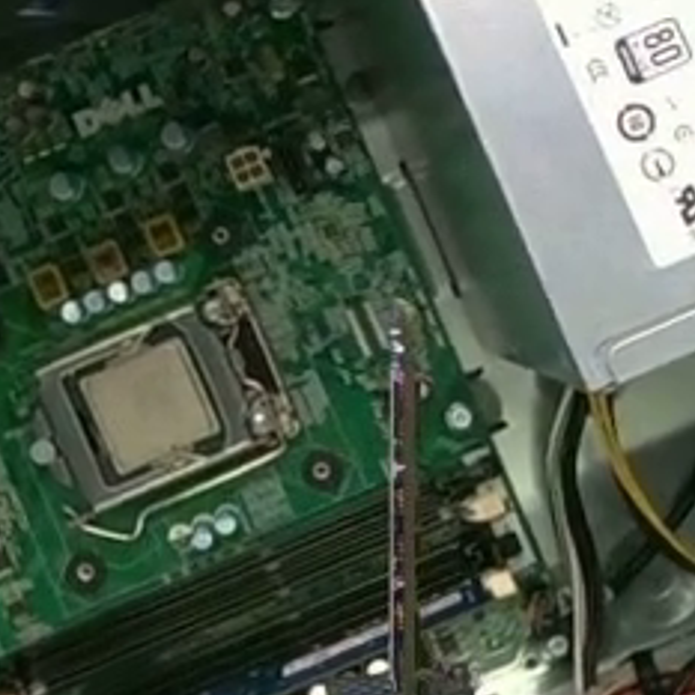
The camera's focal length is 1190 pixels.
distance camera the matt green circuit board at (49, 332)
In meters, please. About 0.347 m from the camera.
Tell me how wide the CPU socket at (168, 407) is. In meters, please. Looks like 0.067 m.
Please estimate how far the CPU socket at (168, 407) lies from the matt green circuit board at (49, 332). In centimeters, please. My estimate is 4.2 cm.
